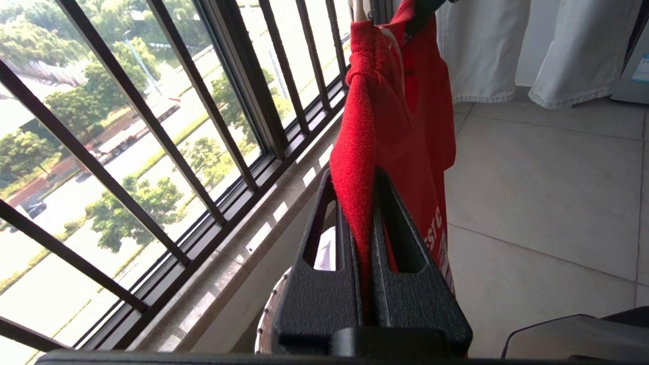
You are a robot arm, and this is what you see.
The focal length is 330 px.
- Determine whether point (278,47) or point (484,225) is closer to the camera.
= point (278,47)
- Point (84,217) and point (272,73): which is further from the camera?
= point (272,73)
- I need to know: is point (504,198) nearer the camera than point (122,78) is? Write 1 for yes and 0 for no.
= 0
